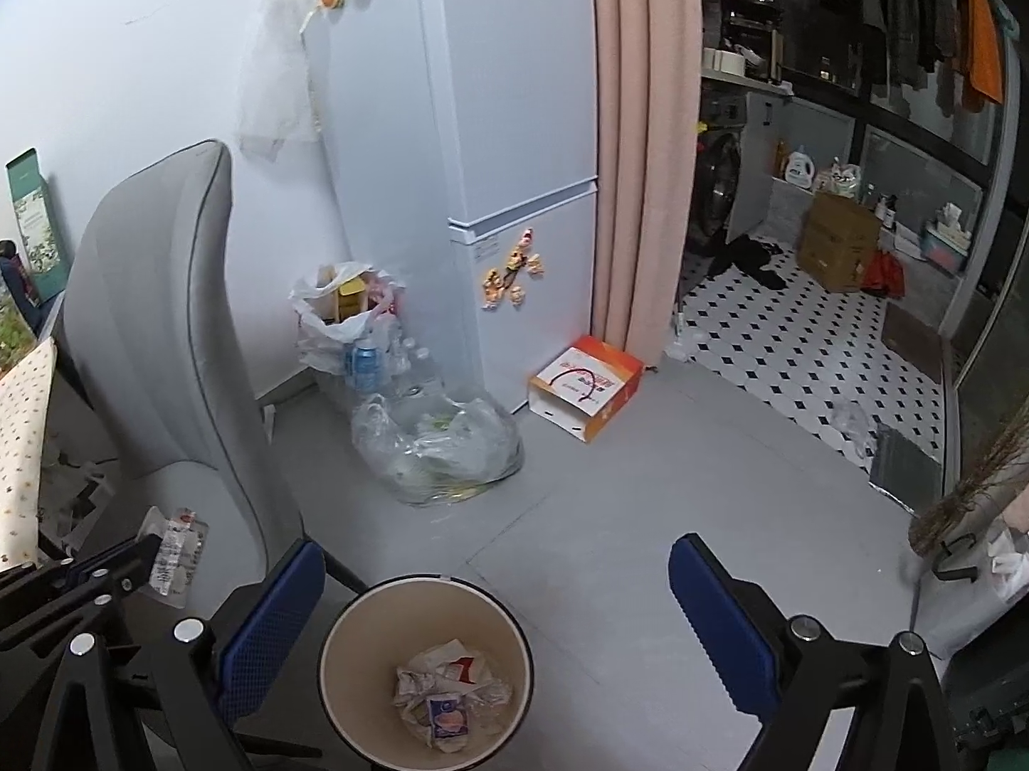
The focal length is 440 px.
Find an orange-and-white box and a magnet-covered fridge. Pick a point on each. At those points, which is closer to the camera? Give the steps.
Orange-and-white box: at (591, 380), depth ≈ 114.7 cm
Magnet-covered fridge: at (457, 75), depth ≈ 55.6 cm
Compare the depths: 55.6 < 114.7
Answer: magnet-covered fridge
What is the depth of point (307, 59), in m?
0.707
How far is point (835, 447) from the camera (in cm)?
103.8
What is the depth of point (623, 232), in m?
1.009
